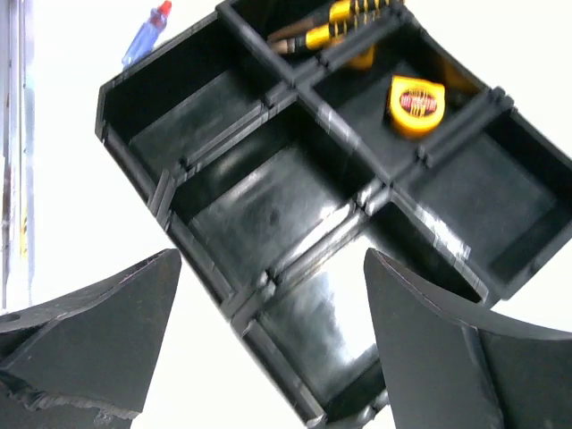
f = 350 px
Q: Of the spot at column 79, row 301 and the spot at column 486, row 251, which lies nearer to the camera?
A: the spot at column 79, row 301
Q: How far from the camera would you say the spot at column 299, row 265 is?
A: approximately 270 mm
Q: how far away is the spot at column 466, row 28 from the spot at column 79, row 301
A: approximately 482 mm
